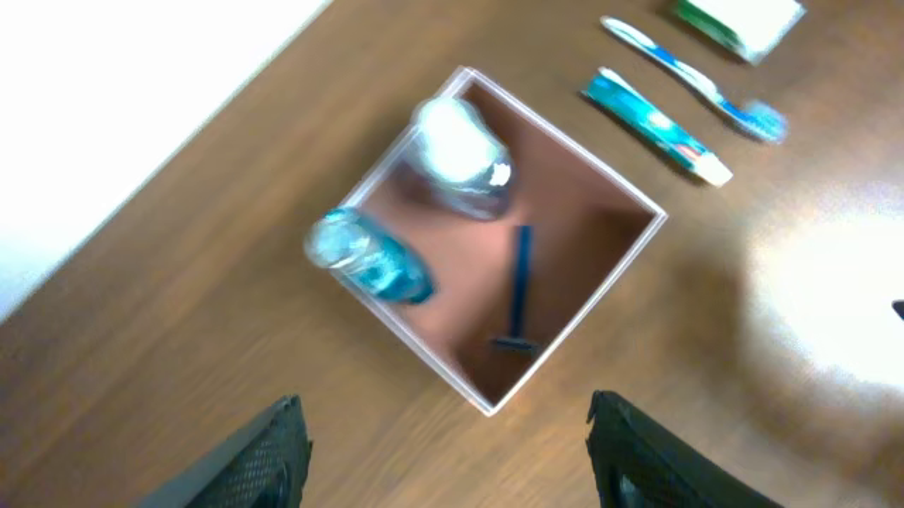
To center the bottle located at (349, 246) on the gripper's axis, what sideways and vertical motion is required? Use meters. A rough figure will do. 0.06 m left and 0.04 m down
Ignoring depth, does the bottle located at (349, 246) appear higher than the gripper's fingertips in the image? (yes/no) yes
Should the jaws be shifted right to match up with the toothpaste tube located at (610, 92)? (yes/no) yes
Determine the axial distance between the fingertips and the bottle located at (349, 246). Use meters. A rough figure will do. about 0.17 m
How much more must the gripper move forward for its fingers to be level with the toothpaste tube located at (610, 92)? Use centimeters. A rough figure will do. about 38 cm
